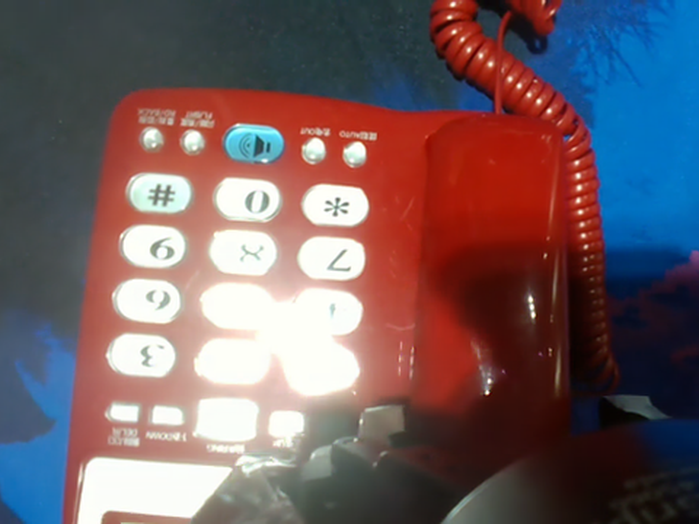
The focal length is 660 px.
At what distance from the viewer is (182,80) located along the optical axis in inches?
10.28

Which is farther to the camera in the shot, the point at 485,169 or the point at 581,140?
the point at 581,140

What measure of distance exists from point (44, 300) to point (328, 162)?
0.13 metres

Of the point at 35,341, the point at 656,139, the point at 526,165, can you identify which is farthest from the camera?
the point at 35,341

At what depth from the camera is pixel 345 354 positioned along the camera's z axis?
222 millimetres

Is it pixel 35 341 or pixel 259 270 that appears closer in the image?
pixel 259 270

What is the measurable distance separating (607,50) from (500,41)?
42 millimetres

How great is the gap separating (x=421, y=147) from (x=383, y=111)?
1.9 centimetres

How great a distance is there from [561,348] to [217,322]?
11.2 centimetres

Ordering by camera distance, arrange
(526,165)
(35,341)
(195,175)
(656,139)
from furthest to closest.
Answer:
(35,341)
(656,139)
(195,175)
(526,165)

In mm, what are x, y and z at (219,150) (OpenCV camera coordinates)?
(-45, -39, 232)

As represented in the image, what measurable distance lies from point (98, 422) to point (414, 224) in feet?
0.41

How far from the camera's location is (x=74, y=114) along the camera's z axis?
0.870 ft

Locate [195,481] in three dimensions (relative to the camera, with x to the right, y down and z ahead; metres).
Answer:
(-0.050, 0.072, 0.220)

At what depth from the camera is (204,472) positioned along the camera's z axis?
0.22 m

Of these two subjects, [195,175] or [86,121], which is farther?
[86,121]

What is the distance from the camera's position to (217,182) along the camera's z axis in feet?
0.76

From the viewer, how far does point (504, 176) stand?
0.21m

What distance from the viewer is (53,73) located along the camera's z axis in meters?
0.27

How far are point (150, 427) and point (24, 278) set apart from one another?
0.09 meters

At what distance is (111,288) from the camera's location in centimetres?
22.9

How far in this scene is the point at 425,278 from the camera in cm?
21.3

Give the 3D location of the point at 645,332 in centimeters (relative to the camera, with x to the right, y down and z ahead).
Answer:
(11.8, 2.8, 25.7)
